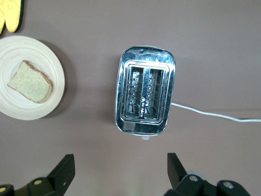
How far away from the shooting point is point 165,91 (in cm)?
43.3

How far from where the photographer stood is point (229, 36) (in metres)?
0.58

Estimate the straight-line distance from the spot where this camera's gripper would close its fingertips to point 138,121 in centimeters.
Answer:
28.0

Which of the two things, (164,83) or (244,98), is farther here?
(244,98)

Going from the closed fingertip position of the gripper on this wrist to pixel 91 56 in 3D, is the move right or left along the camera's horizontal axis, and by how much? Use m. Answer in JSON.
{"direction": "left", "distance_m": 0.139}

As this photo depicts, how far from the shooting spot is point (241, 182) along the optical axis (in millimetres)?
677

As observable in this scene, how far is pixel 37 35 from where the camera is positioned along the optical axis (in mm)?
581

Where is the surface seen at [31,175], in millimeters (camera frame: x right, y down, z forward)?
(-426, 330, 669)

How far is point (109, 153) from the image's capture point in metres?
0.65

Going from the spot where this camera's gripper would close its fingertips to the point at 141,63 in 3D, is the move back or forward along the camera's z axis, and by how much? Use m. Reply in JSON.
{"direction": "forward", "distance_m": 0.250}

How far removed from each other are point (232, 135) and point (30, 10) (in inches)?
35.92

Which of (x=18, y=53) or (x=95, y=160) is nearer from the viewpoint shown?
(x=18, y=53)

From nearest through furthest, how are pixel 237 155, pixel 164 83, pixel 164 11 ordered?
pixel 164 83 → pixel 164 11 → pixel 237 155

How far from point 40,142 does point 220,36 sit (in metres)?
0.82

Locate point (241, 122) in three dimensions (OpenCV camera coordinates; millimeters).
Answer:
(446, 99, 632)

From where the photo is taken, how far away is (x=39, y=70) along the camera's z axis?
1.923 ft

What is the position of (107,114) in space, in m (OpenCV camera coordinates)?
(-0.094, 0.065, 0.627)

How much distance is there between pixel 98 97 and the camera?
61.6 cm

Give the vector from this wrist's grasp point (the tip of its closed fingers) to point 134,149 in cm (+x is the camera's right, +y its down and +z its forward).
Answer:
(2.3, 14.9, 48.7)

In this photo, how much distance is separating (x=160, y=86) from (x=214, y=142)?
0.40 meters

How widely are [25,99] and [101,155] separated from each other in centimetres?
37.3

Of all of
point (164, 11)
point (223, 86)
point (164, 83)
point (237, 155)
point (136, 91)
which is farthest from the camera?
point (237, 155)

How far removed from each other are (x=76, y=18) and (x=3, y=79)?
36.2 cm

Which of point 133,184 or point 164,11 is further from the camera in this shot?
point 133,184

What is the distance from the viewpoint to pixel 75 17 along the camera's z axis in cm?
56.8

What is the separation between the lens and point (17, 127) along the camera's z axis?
638mm

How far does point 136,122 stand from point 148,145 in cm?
24.6
